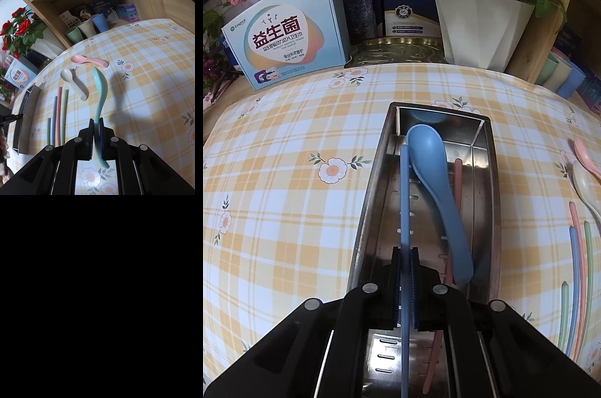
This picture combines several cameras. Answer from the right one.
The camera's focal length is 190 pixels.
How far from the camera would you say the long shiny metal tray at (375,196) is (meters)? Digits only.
0.128
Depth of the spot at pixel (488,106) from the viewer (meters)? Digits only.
0.220
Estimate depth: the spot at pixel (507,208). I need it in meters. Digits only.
0.164
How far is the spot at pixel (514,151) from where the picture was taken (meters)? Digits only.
0.191
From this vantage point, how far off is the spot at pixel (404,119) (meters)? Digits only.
0.174
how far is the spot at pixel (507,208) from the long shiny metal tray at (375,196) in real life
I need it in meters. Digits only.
0.126
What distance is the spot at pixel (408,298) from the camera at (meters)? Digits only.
0.115
